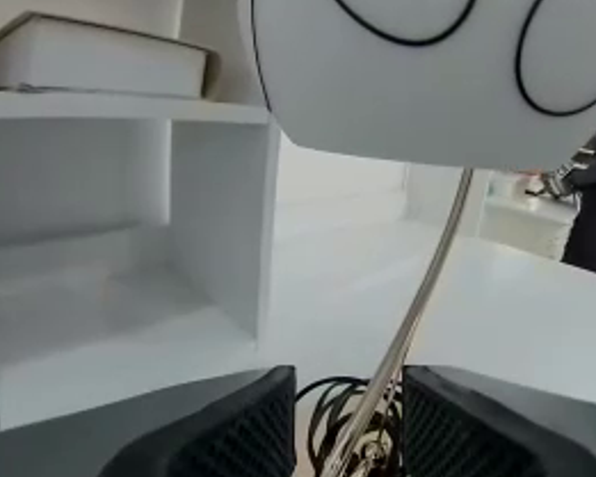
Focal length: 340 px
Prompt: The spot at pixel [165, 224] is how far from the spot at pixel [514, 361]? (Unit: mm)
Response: ~504 mm

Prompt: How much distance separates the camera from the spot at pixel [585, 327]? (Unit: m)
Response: ~0.427 m

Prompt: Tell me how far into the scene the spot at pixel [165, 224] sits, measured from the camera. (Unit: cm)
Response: ~50.0 cm

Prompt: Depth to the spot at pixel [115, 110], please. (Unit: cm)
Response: ~21.7 cm

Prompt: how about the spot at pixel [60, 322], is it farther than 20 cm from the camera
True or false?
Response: true

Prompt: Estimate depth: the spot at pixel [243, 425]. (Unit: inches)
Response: ~3.0 in

